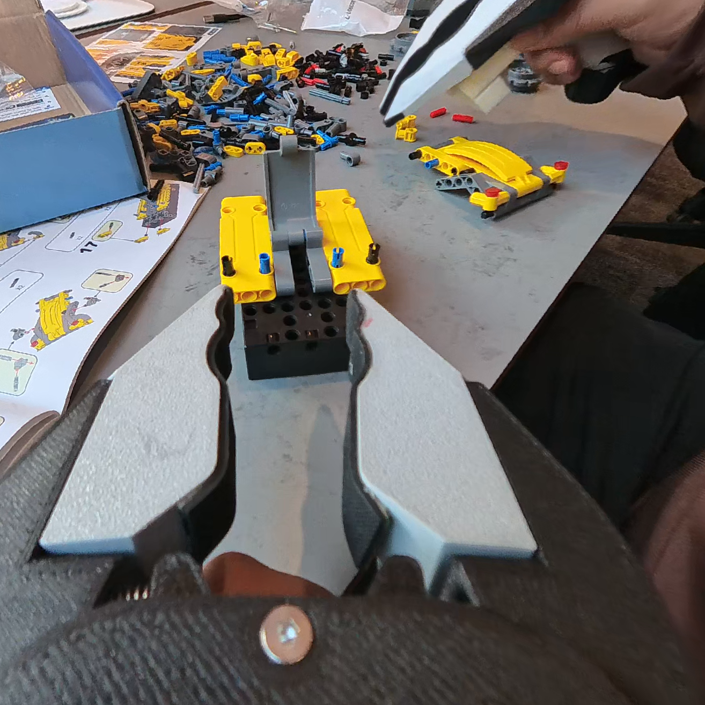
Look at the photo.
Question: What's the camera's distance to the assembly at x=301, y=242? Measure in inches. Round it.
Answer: 8 in

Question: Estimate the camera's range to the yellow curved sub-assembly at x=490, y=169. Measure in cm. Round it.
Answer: 28 cm

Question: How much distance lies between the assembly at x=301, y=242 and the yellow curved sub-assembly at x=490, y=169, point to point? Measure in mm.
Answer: 155 mm

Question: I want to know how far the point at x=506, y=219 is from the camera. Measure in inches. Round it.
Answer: 11 in

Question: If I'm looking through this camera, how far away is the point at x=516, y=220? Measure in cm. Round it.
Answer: 28 cm

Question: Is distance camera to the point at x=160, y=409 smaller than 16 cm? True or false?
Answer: true

